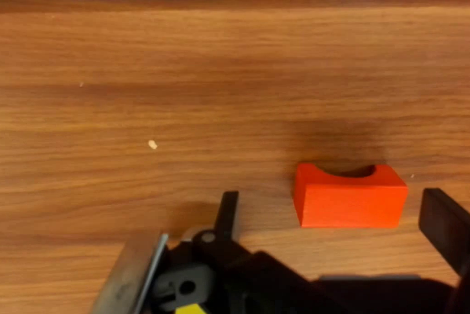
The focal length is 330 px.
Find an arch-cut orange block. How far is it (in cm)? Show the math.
Pixel: (354, 206)
Endpoints: (293, 195), (407, 195)
Size in the image = 407 − 293 = 114 px
Physical size ≈ 6.4 cm
Distance from the camera = focal length × physical size ÷ size in the image = 330 × 6.4 ÷ 114 = 18.5 cm
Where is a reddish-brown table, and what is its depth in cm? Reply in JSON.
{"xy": [120, 68], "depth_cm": 17.5}
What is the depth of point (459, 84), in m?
0.193
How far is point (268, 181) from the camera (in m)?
0.210
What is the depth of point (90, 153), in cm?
19.2
